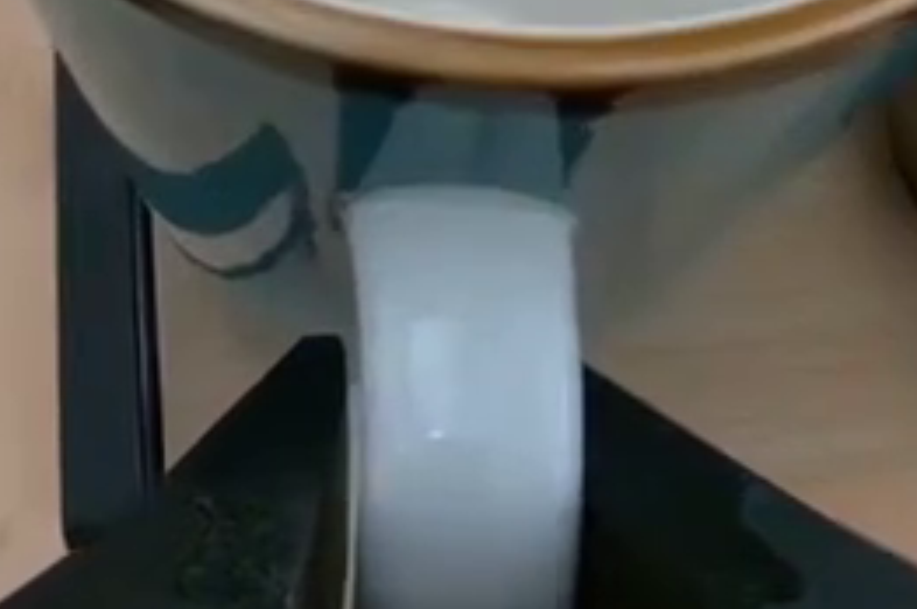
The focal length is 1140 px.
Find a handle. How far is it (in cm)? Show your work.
Pixel: (467, 344)
Endpoints: (356, 467), (580, 466)
Apparent size = sqrt((580 - 356)^2 + (467 - 466)^2) = 224 px
True size: about 1.5 cm
Depth = focal length * true size / apparent size = 1140 * 1.5 / 224 = 7.6 cm
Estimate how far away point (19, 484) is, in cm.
31.8
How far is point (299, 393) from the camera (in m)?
0.090
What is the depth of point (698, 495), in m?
0.073
